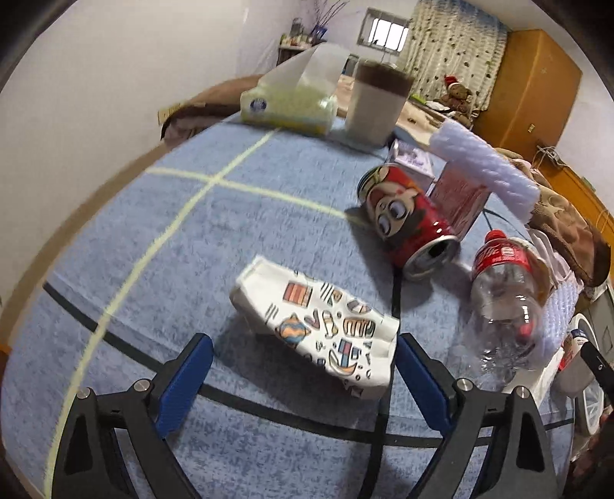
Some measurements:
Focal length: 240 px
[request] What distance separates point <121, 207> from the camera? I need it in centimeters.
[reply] The depth is 15.4 cm.
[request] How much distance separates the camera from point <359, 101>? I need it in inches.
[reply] 10.5 in from the camera.
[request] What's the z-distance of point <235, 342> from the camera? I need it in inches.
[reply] Approximately 4.5 in.
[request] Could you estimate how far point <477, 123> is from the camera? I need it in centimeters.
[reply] 160.7 cm or so.
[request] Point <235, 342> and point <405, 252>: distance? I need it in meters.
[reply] Estimated: 0.114 m.
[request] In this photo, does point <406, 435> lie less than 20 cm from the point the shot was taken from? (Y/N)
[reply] Y
